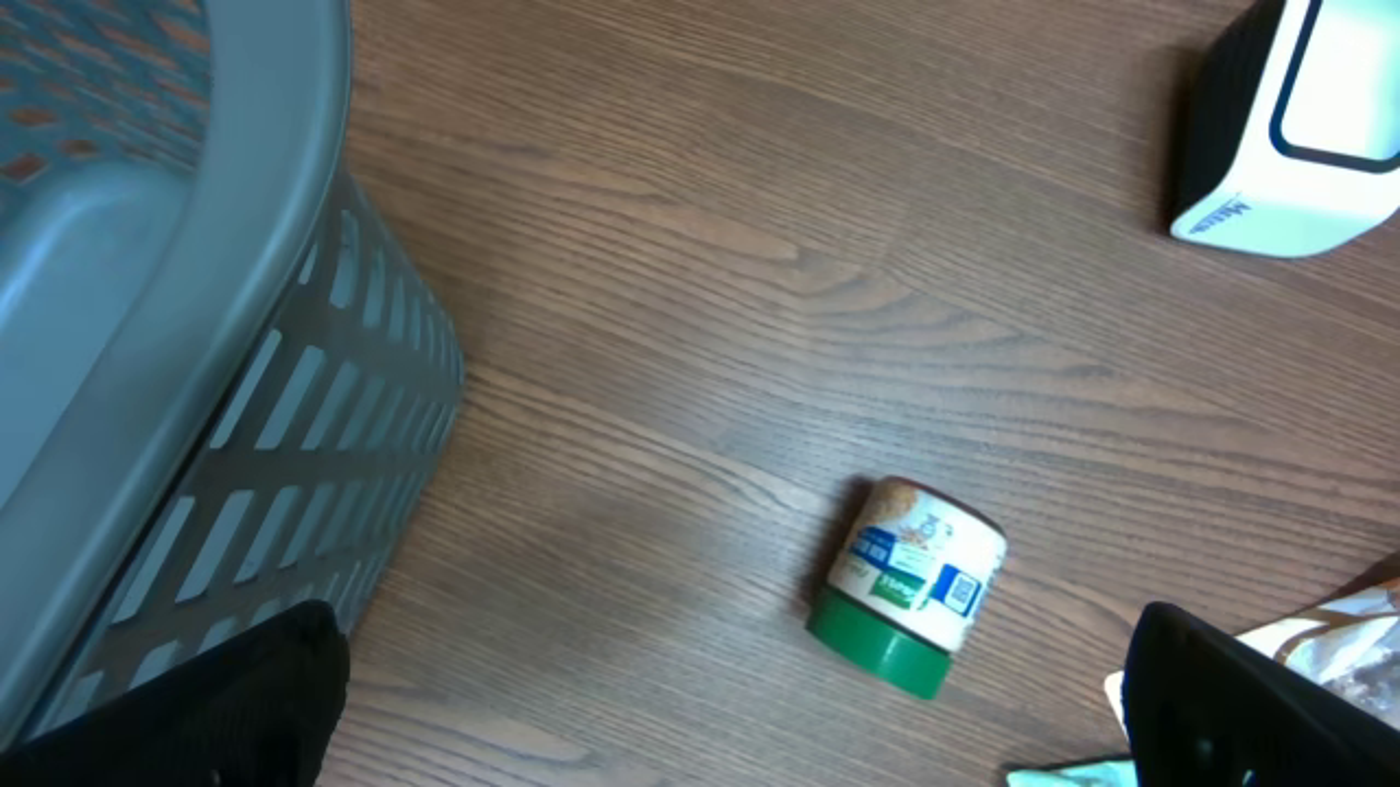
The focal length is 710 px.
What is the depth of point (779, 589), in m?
0.37
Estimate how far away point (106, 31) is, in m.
0.26
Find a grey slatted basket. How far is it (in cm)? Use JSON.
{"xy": [230, 357], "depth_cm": 9.9}
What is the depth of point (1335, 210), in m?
0.35
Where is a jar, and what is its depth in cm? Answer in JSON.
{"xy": [922, 558], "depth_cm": 30.9}
